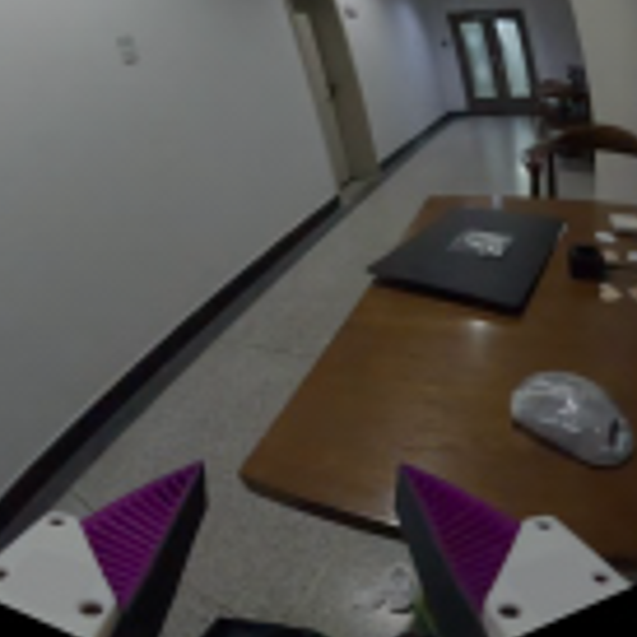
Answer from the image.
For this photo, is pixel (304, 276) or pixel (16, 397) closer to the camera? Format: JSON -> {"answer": "pixel (16, 397)"}
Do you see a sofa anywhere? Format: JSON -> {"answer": false}
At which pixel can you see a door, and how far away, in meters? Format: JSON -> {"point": [332, 76], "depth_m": 3.3}
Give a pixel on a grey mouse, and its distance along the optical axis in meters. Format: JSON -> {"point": [574, 411], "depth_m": 0.3}
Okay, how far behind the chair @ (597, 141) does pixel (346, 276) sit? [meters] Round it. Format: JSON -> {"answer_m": 1.3}
